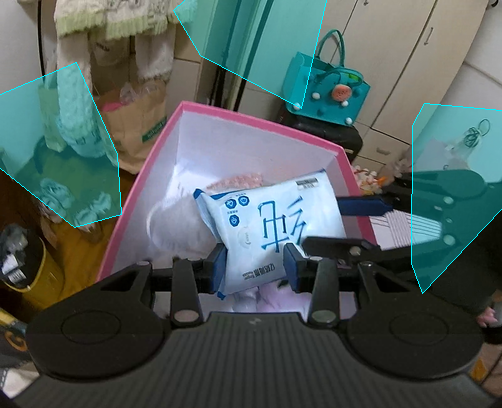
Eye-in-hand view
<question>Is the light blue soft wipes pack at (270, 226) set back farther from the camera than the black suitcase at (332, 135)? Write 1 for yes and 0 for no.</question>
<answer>0</answer>
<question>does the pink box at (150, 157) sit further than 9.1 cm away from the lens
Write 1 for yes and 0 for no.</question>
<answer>1</answer>
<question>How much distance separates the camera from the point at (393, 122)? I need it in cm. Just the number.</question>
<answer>103.7</answer>
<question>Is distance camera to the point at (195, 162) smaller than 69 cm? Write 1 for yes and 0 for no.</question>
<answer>1</answer>
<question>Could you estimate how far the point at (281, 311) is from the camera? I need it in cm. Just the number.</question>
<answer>20.7</answer>
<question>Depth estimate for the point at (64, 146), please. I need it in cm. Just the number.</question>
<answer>87.0</answer>
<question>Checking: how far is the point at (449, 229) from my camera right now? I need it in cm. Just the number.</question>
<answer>10.7</answer>
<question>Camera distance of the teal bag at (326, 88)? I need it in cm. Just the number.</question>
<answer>74.7</answer>
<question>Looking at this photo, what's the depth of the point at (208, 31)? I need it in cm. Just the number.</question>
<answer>81.5</answer>
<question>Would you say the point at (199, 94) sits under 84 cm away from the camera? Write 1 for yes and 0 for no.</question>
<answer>0</answer>
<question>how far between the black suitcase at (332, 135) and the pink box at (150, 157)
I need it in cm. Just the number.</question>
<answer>80.1</answer>
